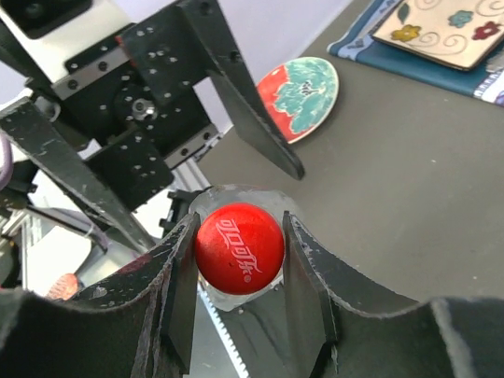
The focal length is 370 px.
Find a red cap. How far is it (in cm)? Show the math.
Pixel: (239, 245)
Opposite edges: (239, 203), (239, 294)
Apparent size = 294 - 203 = 91 px
Actual size ≈ 2.9 cm
Depth = focal length · actual size / apparent size = 370 · 2.9 / 91 = 11.8 cm
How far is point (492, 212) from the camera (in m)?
0.446
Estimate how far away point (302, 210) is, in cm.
60.7
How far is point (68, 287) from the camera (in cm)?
77.8
